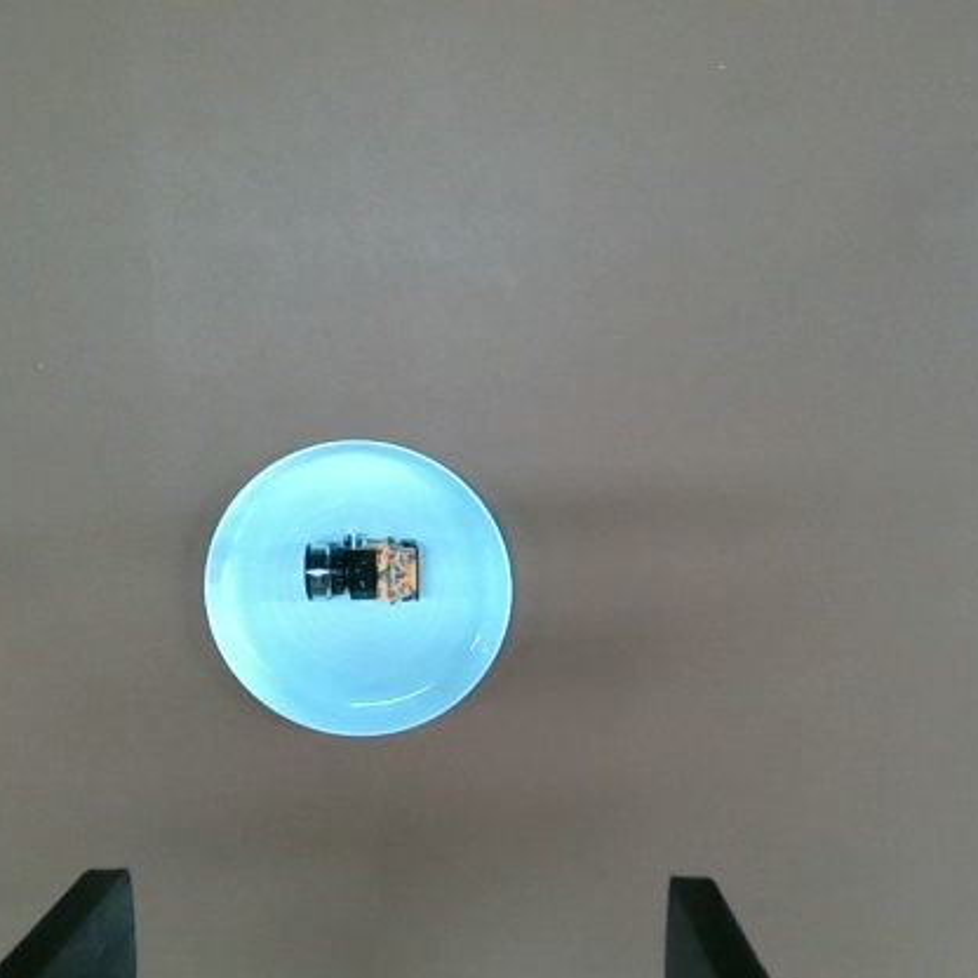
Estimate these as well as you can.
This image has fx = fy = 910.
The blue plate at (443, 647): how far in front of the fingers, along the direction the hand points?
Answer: 41.0 centimeters.
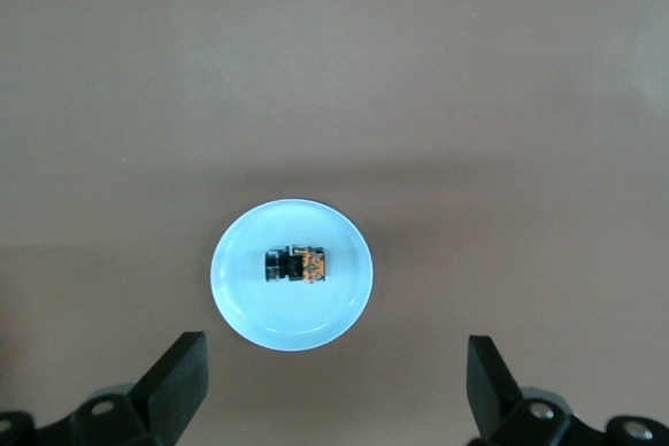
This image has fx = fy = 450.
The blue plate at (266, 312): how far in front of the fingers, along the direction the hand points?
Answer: 35.5 centimeters.
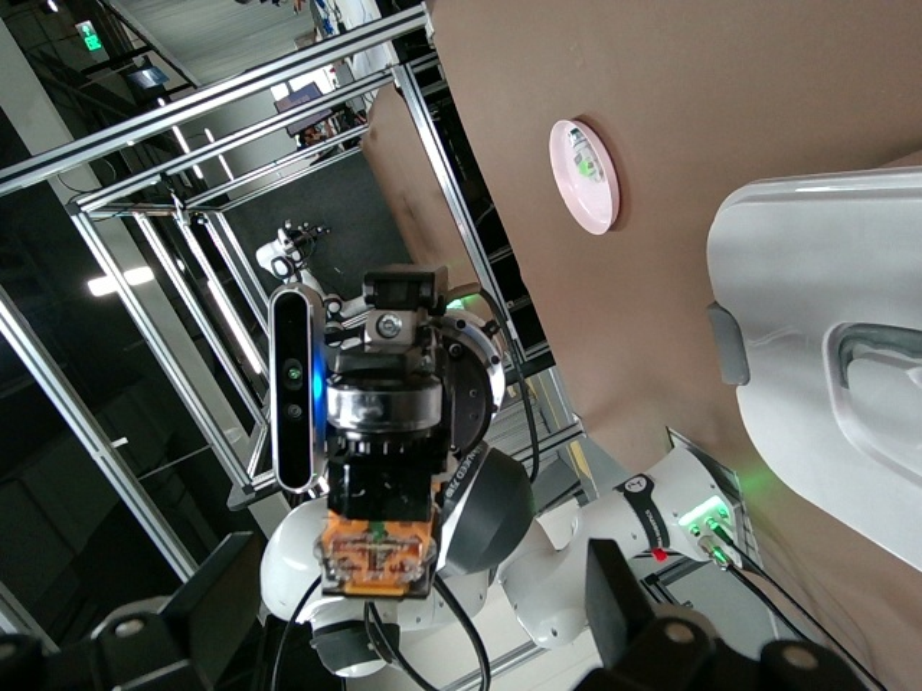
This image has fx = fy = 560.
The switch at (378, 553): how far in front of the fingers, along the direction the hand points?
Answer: 10.4 centimeters.
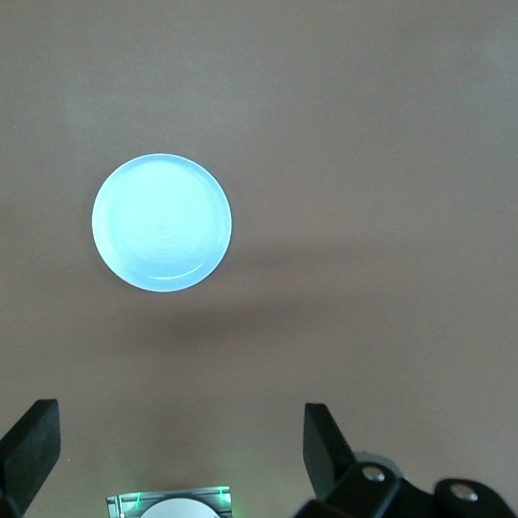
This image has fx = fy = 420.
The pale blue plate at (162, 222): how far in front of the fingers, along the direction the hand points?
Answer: 41.5 centimeters.
